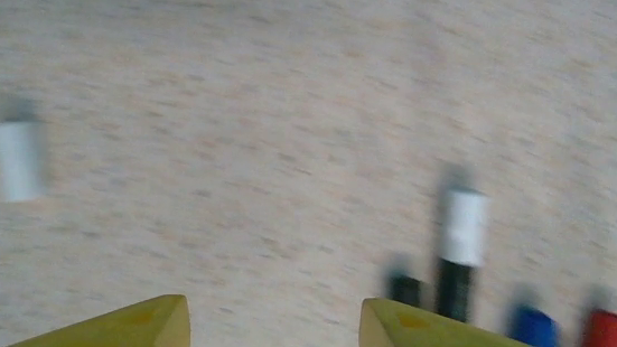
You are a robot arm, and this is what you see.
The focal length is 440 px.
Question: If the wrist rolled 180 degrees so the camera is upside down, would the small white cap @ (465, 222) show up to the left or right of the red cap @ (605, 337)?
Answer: Right

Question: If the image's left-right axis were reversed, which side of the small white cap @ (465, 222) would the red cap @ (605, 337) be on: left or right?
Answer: Left

